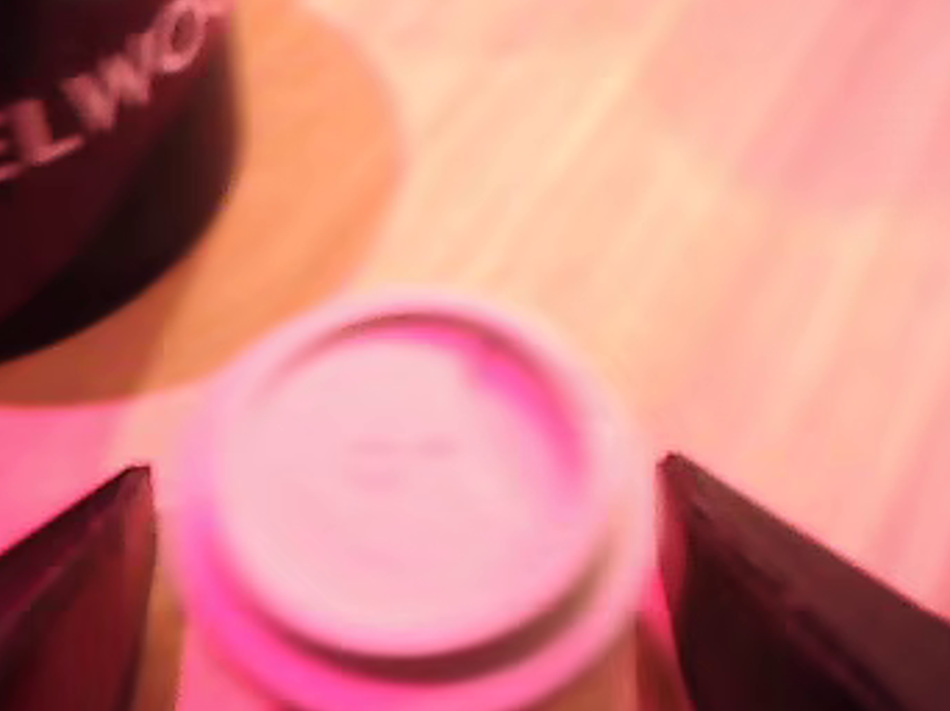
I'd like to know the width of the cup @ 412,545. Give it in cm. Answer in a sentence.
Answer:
It's about 3.3 centimetres across.
